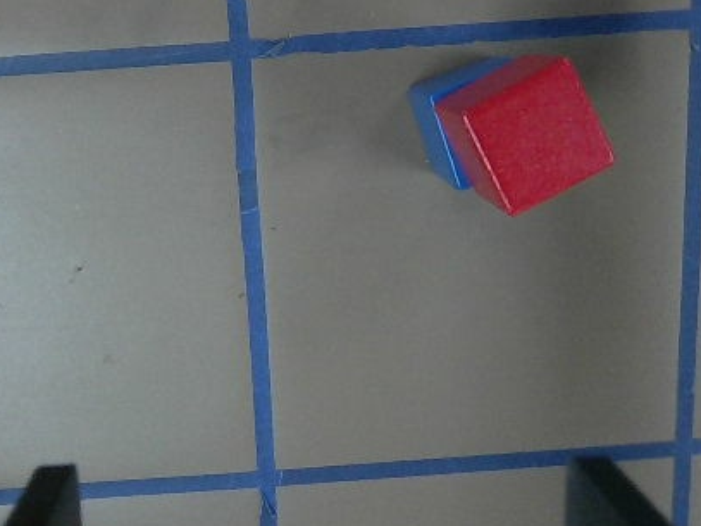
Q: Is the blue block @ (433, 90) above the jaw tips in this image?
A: Yes
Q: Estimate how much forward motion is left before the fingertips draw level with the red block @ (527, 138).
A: Around 17.3 centimetres
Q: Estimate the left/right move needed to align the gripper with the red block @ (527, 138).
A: Right 9.7 centimetres
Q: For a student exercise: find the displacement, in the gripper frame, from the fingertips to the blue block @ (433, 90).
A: Right 6.9 centimetres / up 8.0 centimetres / forward 22.5 centimetres
